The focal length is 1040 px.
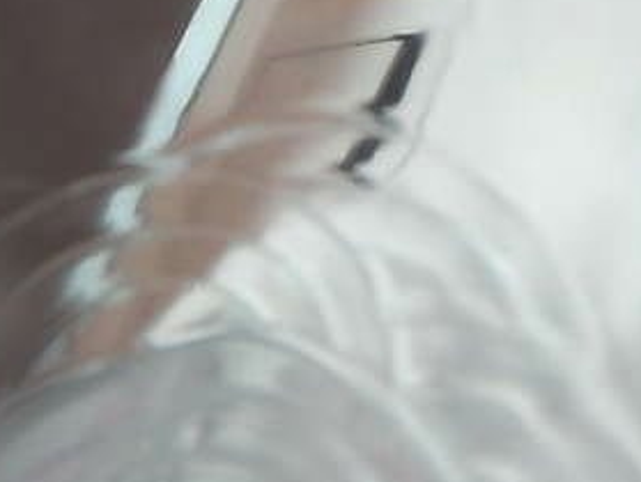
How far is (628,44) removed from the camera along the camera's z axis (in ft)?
0.901

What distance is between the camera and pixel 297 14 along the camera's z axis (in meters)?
0.422

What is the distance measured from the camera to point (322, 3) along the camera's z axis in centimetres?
41.2

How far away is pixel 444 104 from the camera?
0.321 m

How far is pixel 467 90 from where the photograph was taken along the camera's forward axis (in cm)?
31.6

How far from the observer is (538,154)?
0.917 ft

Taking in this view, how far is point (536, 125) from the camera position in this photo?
0.937ft

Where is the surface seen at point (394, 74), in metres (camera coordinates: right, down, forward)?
(0.025, -0.056, 0.349)

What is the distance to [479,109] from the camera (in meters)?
0.307

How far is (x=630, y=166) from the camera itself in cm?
25.4
